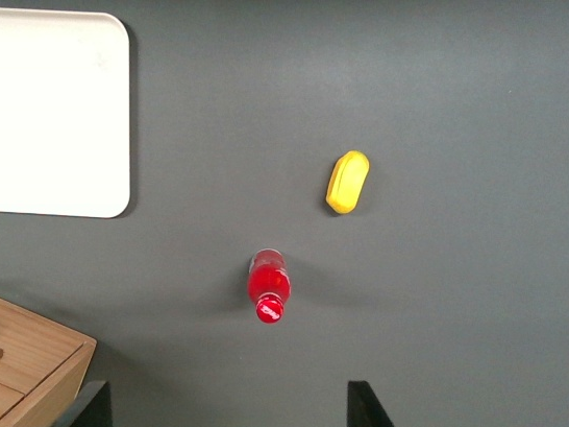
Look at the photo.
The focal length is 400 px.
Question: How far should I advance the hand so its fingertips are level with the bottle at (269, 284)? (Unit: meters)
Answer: 0.287 meters

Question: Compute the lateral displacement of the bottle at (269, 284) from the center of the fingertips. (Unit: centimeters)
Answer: 3.0 centimeters to the right

